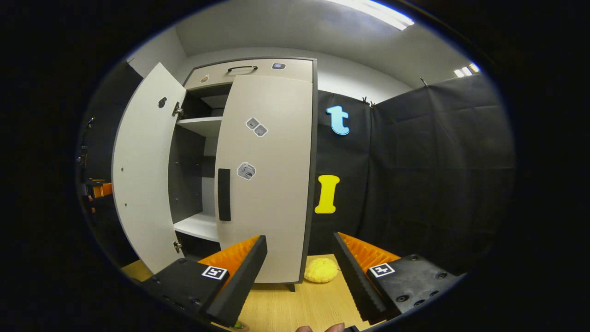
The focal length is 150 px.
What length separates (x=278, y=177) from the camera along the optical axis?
0.38 meters

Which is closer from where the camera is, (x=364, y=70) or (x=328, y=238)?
(x=328, y=238)

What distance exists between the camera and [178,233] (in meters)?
0.38

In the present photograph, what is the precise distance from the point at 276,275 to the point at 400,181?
0.94m

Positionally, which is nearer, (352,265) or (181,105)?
(352,265)

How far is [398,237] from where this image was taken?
0.72 m

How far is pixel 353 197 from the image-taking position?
3.582ft

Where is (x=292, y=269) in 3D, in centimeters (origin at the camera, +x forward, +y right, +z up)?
(38.7, -1.2, -37.9)

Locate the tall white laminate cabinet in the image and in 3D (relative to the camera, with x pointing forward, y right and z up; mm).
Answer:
[258,69], at (403, -134, 407)

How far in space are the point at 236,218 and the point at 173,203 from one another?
28.7 centimetres

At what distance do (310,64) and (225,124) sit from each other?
40.4 centimetres

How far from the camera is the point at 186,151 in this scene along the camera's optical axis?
48.3cm

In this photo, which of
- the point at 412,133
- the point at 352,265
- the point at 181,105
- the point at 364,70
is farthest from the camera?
the point at 364,70

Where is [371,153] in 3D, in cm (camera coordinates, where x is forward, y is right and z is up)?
(113.0, 63.9, 15.2)

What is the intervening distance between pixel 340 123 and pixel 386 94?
3.991 feet

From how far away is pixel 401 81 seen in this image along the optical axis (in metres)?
1.74

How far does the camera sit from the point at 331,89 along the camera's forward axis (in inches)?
48.16

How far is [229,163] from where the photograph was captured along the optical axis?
0.37 metres
